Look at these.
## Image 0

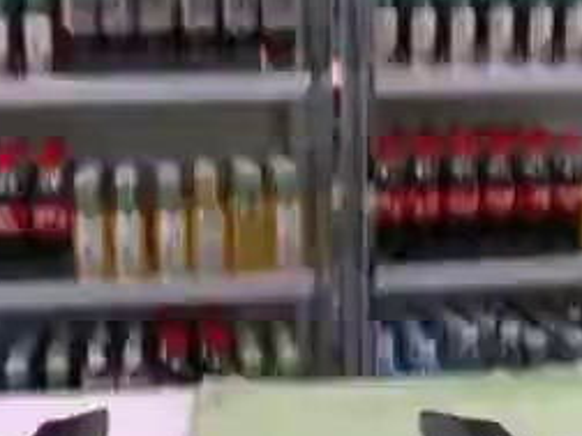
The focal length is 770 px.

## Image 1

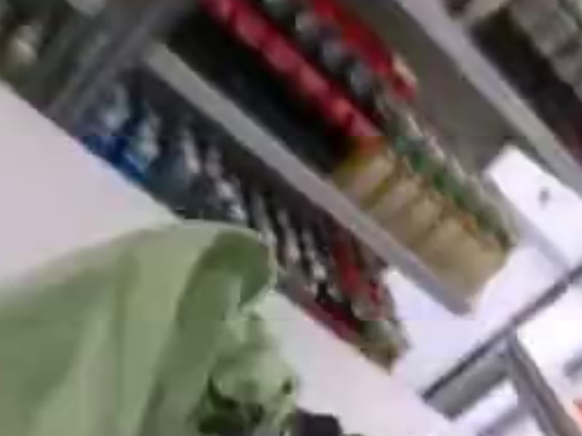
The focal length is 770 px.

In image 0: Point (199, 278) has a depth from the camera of 1.38 m.
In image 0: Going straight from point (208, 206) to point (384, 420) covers 0.81 m.
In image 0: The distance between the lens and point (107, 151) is 1.60 m.
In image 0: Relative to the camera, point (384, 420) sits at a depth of 0.62 m.
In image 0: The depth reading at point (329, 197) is 1.33 m.
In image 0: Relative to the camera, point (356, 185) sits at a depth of 1.30 m.
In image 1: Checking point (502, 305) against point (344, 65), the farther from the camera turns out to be point (502, 305).
